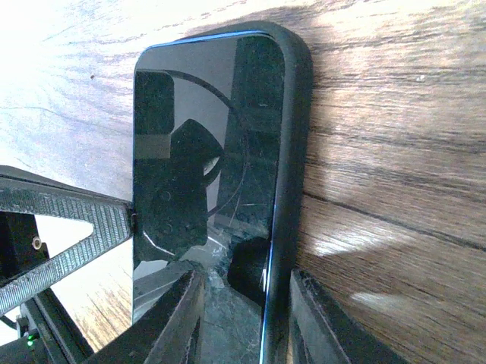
[INFO] tool-frame move to the black phone case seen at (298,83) (cm): 1.3 to the right; 6.2 up; 1.1 forward
